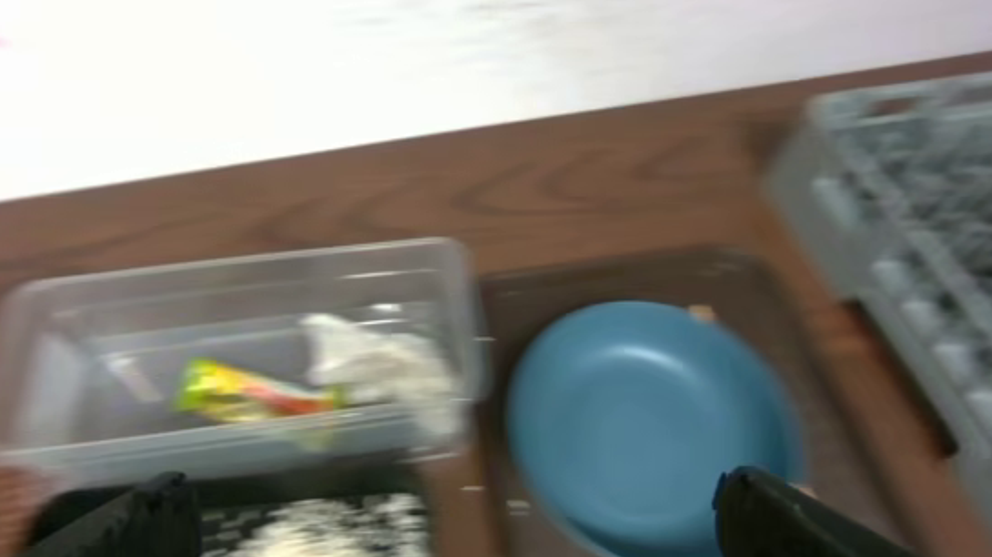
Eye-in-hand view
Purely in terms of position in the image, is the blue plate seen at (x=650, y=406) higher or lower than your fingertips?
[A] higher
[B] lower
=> A
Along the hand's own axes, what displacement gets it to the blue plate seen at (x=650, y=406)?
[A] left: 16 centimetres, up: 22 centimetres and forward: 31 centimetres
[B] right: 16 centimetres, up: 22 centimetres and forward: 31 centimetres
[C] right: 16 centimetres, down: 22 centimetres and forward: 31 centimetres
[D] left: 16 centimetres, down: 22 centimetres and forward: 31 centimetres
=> C
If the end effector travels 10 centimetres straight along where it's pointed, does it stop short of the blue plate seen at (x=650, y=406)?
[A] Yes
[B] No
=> A
